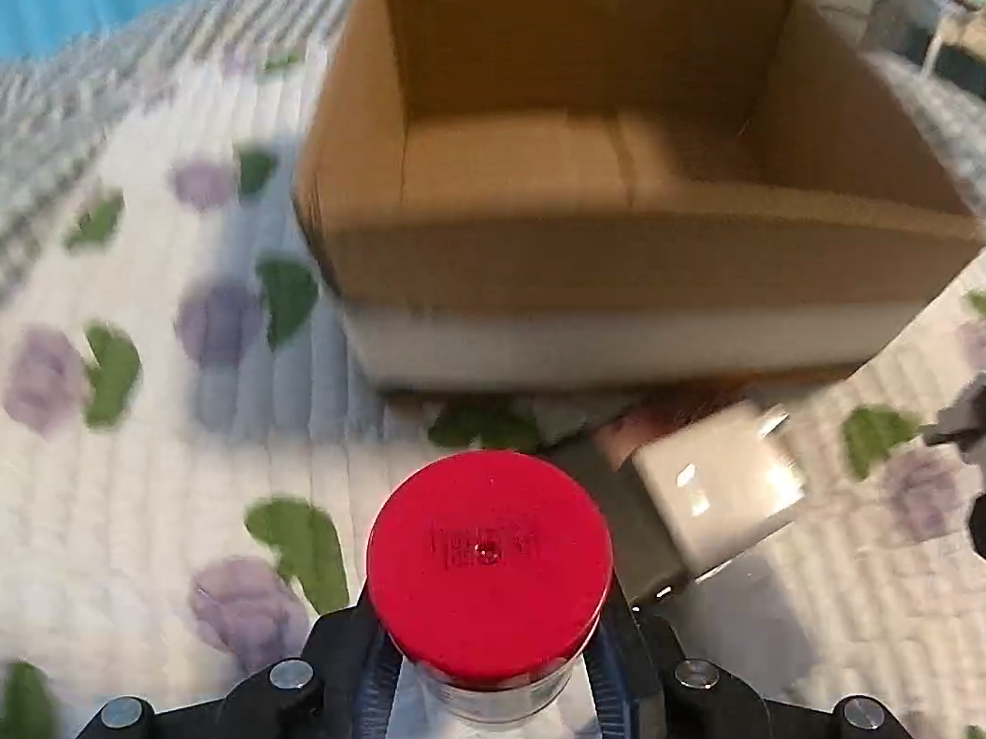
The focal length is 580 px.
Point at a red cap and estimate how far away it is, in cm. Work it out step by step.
Position in the image: (489, 555)
Edges: (383, 507), (594, 625)
Apparent size = sqrt((594 - 383)**2 + (625 - 507)**2) = 242 px
Real size ~ 3.3 cm
Distance from the camera = focal length * real size / apparent size = 580 * 3.3 / 242 = 7.9 cm
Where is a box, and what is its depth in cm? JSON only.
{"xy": [566, 171], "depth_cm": 28.1}
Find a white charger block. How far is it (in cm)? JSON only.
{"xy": [722, 479], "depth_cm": 19.1}
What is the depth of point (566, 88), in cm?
28.1
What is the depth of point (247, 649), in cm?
15.8
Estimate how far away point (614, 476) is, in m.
0.187
